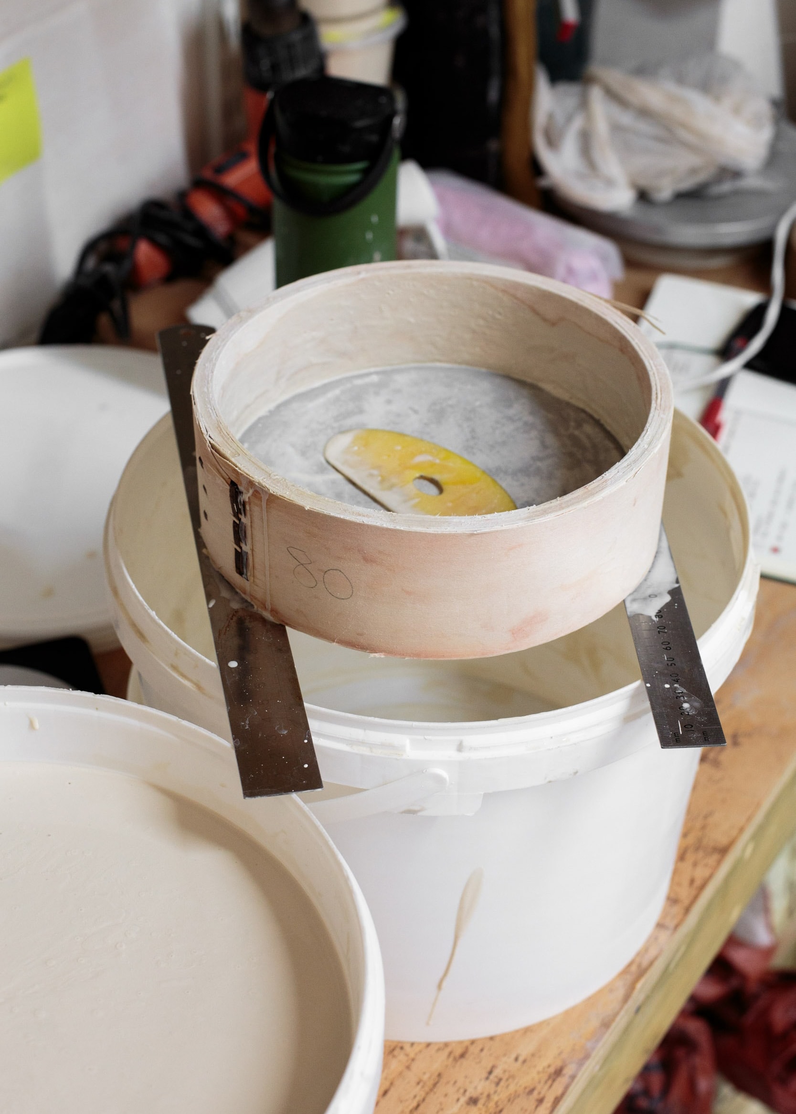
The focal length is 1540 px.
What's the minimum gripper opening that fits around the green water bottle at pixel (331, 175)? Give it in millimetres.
about 78 millimetres
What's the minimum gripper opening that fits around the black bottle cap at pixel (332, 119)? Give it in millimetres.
about 68 millimetres
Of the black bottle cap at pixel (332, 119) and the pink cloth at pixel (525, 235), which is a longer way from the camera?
the pink cloth
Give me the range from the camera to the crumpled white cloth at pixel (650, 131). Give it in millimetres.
about 1176 millimetres
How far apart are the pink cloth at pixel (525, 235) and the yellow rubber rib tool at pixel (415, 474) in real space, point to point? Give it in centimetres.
about 45.6 centimetres
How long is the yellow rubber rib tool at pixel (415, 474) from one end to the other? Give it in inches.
about 3.7 inches
